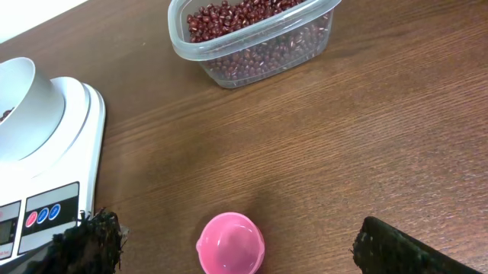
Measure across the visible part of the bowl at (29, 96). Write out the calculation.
Actual size ≈ 9.7 cm
Edges: (32, 61), (32, 152)
Apparent size = 152 - 61 = 91 px
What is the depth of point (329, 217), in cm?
18.1
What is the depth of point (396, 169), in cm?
18.2
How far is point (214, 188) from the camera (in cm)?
22.0
